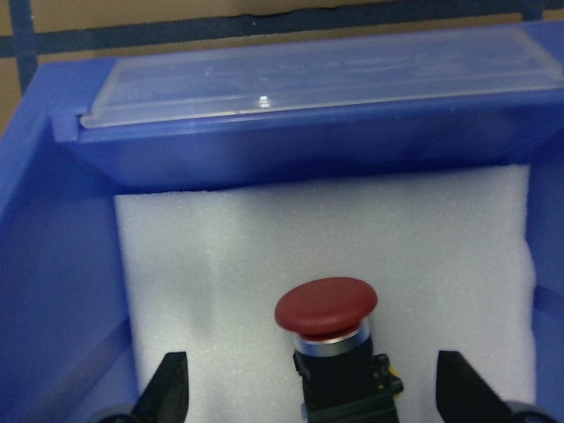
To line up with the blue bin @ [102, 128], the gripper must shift left.
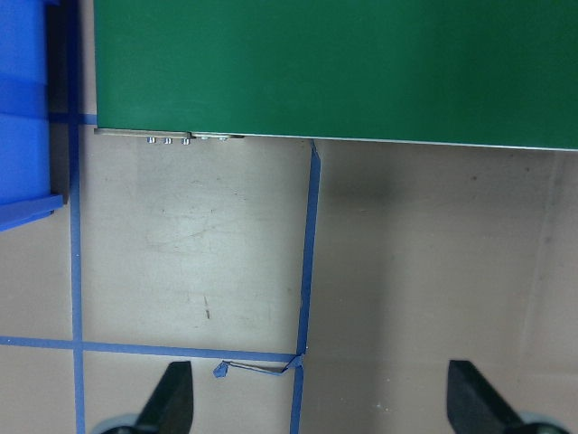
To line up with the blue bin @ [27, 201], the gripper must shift left.
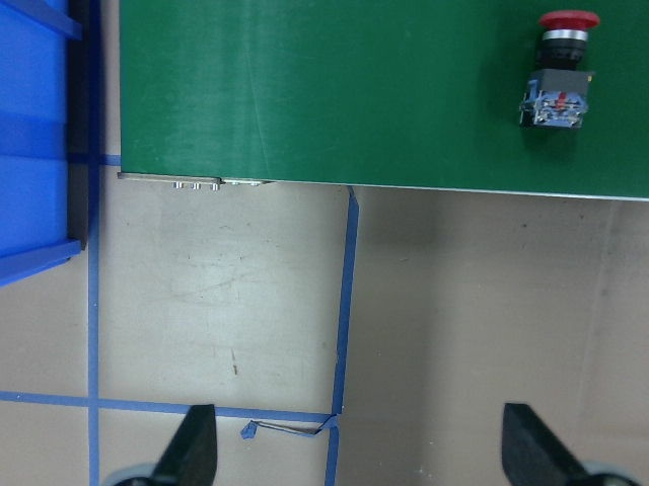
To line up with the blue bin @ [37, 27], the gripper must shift left.
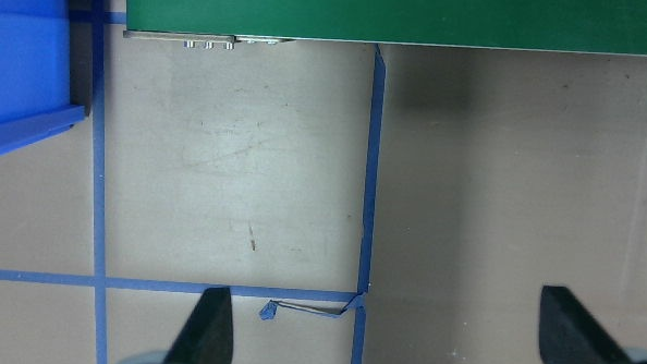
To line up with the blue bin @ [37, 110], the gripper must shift left.
